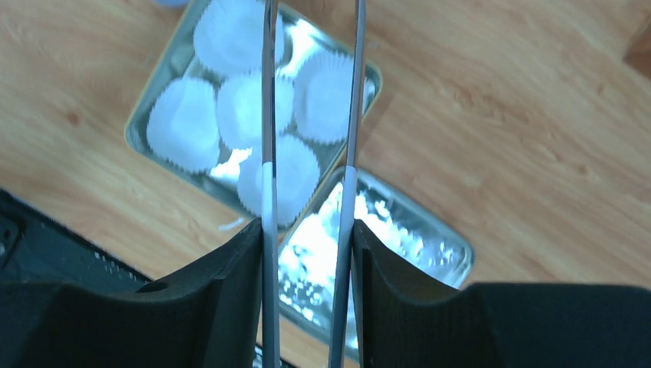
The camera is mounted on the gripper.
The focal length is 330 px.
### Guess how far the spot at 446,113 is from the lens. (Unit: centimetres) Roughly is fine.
~34 cm.

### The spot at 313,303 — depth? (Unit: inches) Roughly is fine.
~15 in.

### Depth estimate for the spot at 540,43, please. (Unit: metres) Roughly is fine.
~0.33 m.

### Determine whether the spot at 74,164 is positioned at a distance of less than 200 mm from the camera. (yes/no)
No.

